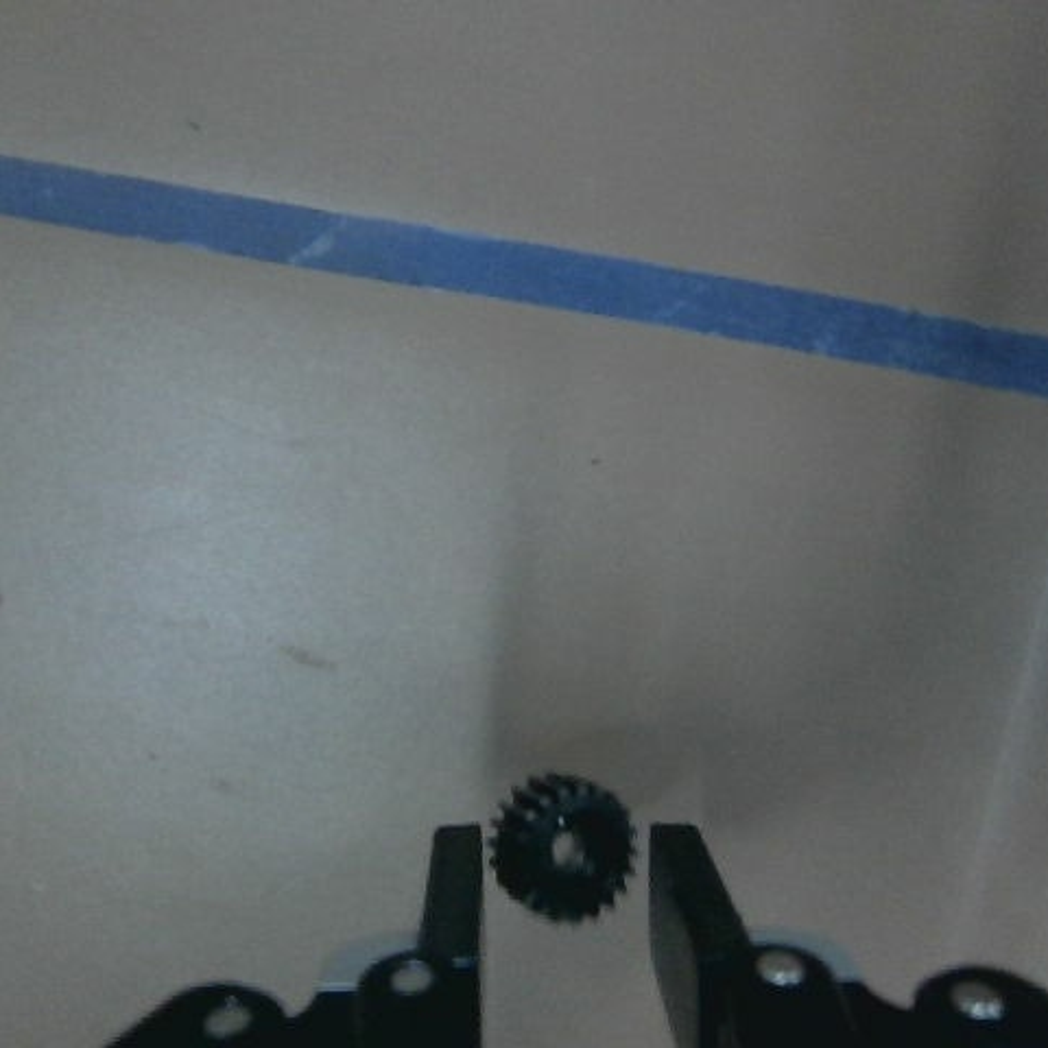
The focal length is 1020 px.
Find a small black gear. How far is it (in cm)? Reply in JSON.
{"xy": [562, 841], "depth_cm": 17.3}
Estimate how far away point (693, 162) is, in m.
0.169
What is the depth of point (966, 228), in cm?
16.8
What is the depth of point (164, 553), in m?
0.182
